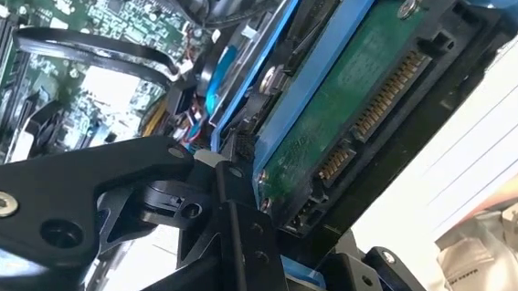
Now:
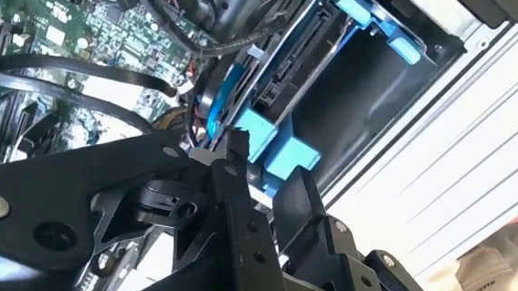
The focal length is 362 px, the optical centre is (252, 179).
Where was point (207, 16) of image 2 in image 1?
[201, 8]
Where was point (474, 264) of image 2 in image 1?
[458, 253]
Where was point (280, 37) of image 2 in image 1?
[273, 16]
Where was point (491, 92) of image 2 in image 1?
hidden
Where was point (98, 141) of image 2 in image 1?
[98, 131]
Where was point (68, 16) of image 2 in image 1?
[72, 8]
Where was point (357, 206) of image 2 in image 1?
hidden
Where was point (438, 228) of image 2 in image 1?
[420, 208]
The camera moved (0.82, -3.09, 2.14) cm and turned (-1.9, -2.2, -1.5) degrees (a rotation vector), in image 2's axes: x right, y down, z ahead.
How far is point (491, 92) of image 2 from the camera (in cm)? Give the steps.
Same point in image 1: hidden, so can't triangulate
Depth by eye ≈ 33.3 cm
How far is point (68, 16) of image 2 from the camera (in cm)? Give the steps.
Same point in image 1: (72, 8)
Lens distortion: small
Corrected for the turn = (72, 8) rotated by (1.9, 2.2, 1.5) degrees = (91, -8)
Shift in y = -8 − 16 = -24 px
Pixels from centre = -8 − 179 = -187 px
Depth = (focal length × move down − pixels from centre × move ahead) ÷ shift = (362 × (-3.09) − (-187) × 2.14) ÷ (-24) = (-1118.58 − (-400.18)) ÷ (-24) = -718.4 ÷ (-24) = 29.9 cm
